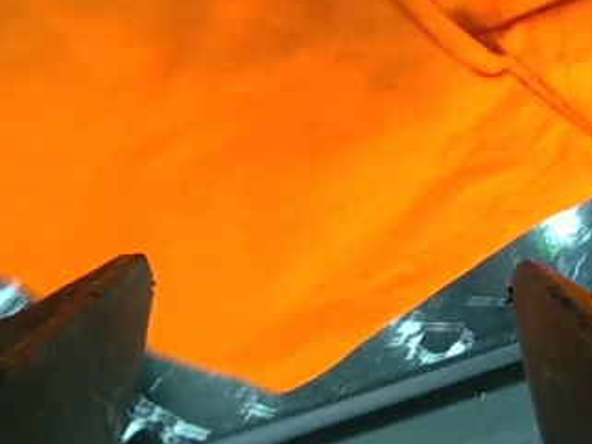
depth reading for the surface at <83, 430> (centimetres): 11.1
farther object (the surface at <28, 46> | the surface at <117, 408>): surface at <28, 46>
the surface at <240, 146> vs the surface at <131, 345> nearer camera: surface at <131, 345>
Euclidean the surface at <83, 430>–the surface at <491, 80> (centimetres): 13.1
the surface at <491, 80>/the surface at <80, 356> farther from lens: surface at <491, 80>
